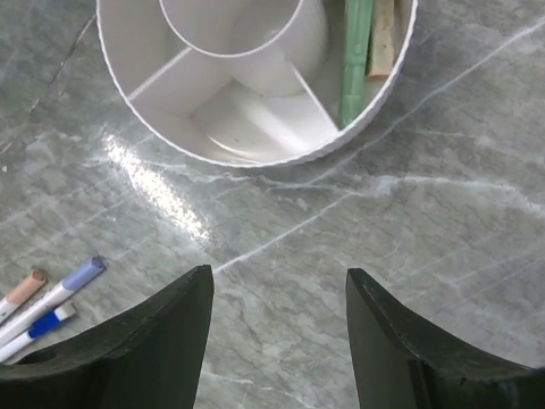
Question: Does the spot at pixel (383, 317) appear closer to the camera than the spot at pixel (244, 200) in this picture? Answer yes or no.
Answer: Yes.

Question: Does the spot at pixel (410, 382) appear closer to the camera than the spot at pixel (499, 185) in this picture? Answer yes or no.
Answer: Yes.

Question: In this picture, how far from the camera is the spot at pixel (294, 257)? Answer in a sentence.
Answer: It's roughly 30.5 cm from the lens.

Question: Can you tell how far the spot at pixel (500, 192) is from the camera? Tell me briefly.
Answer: 27.3 cm or so.

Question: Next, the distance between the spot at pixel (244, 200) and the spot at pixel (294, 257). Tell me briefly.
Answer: Close to 5.2 cm.

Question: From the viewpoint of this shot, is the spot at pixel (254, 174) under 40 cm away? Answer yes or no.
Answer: Yes.

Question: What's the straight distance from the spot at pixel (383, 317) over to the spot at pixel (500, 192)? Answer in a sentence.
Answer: They're about 21.6 cm apart.

